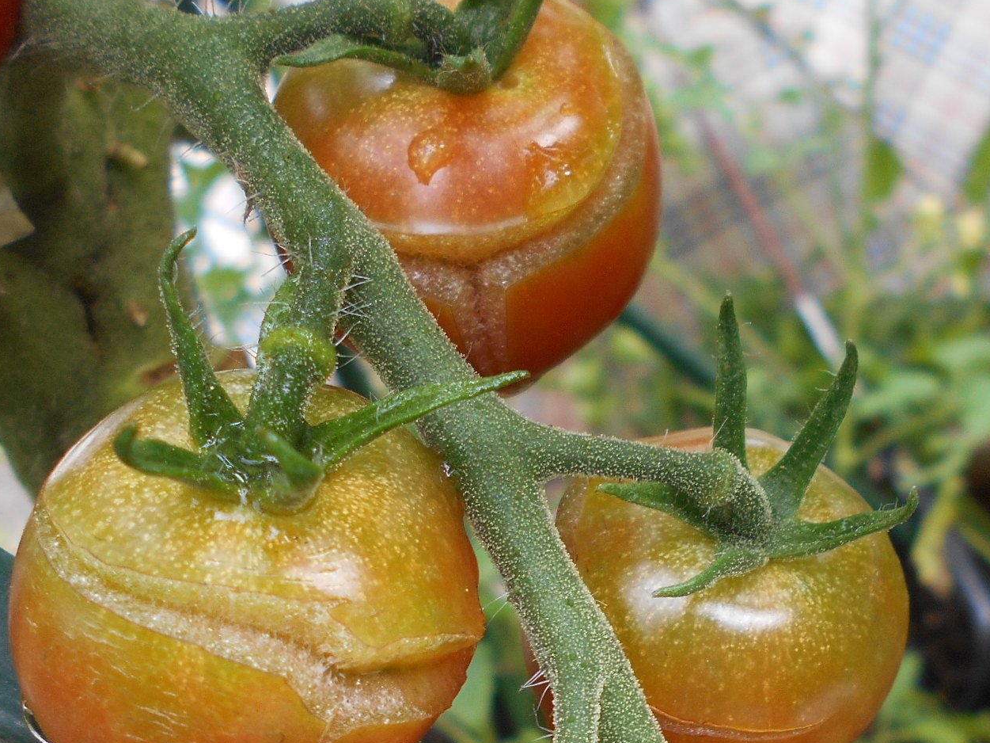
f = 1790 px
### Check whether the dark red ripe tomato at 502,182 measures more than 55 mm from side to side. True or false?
false

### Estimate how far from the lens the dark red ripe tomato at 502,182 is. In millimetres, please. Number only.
123

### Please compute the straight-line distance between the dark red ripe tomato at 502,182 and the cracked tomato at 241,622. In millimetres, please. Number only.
38

